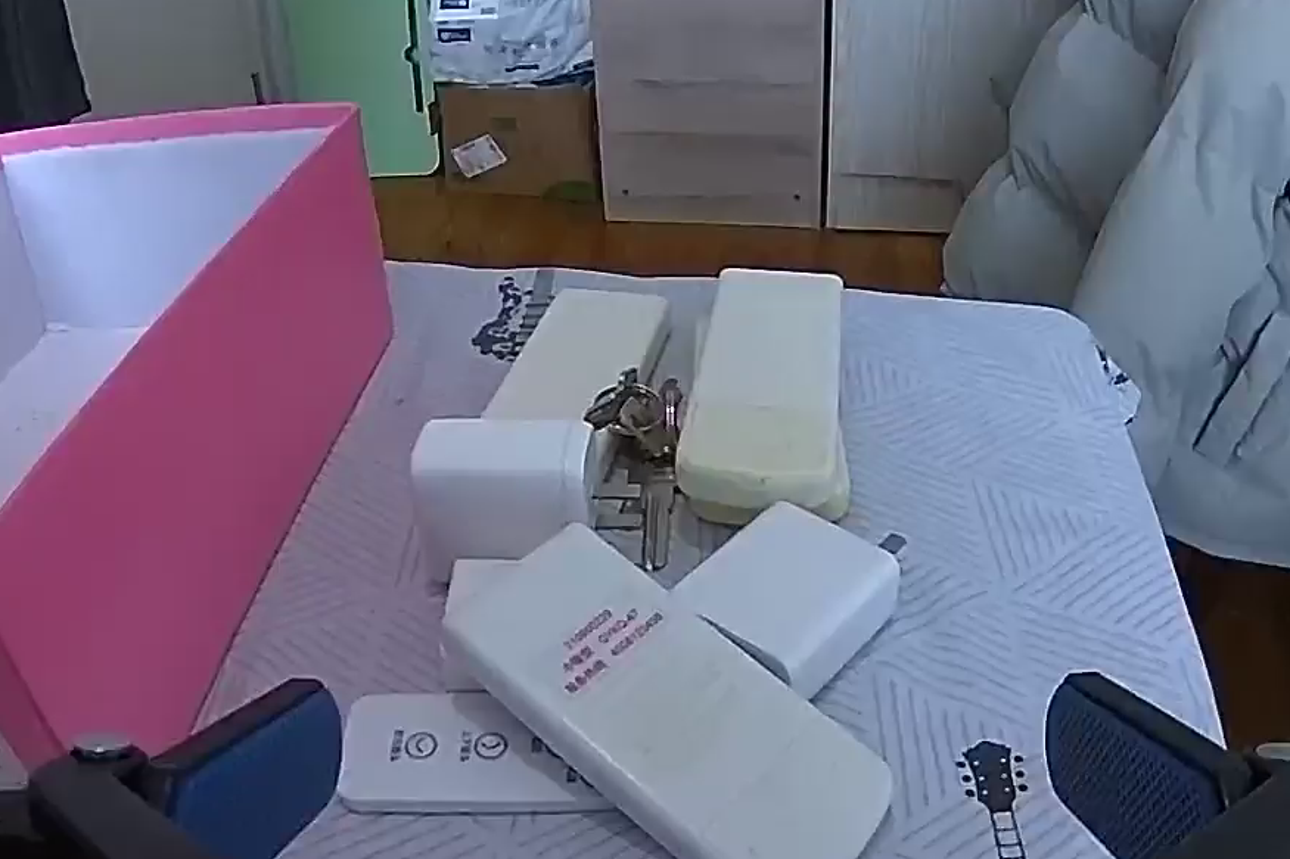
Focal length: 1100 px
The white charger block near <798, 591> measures 5.1 cm across.
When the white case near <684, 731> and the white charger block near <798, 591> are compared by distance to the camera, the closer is the white case.
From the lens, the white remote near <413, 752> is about 29.1 cm away.
